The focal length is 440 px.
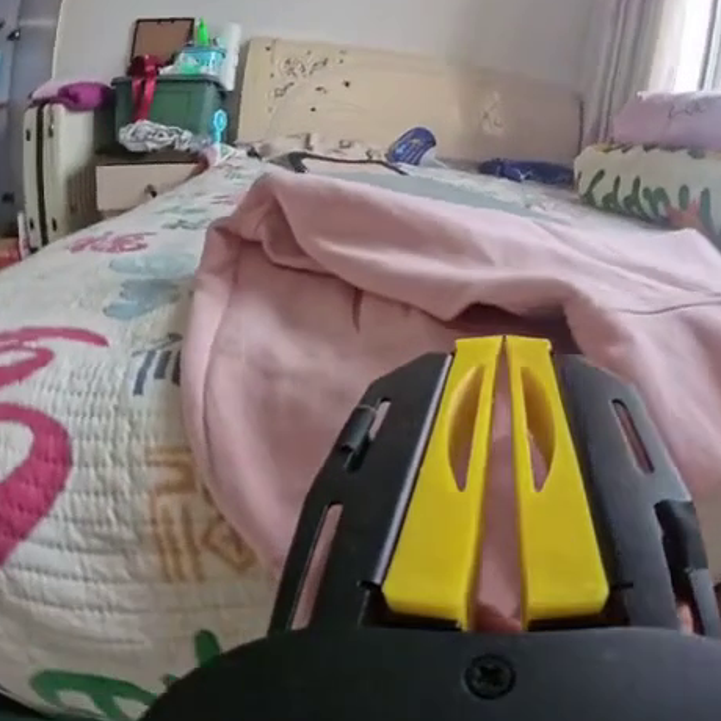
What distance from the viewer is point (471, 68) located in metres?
2.361

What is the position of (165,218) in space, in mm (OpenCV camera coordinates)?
(-349, -232, 725)

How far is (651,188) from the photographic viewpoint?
1.198m

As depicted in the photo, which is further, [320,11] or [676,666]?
[320,11]

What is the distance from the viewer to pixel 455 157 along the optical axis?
253.9 centimetres

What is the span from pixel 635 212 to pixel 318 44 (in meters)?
2.054

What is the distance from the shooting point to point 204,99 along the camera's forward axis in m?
1.998

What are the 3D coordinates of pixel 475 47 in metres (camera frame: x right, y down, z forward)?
(0.609, -2.008, 2.321)

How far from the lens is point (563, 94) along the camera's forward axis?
247.0cm

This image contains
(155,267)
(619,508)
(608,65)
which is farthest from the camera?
(608,65)

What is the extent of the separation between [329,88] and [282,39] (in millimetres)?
424

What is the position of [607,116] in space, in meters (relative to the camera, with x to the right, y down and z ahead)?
(1.407, -1.500, 2.097)

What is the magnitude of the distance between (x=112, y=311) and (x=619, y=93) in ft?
9.008

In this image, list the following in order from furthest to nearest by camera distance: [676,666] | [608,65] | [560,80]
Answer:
[560,80]
[608,65]
[676,666]

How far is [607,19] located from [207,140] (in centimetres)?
244.8

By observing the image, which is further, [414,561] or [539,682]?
[414,561]

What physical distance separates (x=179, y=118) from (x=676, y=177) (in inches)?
88.76

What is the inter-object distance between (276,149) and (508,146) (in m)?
1.535

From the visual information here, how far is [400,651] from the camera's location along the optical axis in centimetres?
5.2

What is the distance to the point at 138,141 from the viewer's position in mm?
1863

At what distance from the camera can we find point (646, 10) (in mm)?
1577

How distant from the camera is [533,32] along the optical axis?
2275 mm
